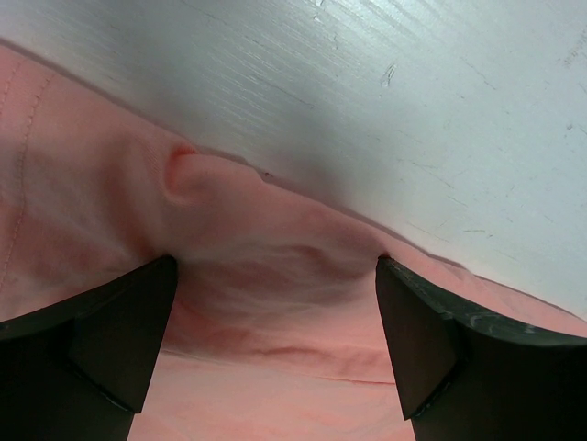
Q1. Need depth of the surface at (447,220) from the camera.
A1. 15.9 cm

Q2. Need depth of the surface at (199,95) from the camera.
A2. 11.3 cm

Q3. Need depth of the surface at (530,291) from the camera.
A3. 20.1 cm

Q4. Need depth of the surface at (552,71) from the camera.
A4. 12.3 cm

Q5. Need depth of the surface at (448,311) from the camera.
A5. 8.7 cm

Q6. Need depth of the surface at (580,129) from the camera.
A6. 13.9 cm

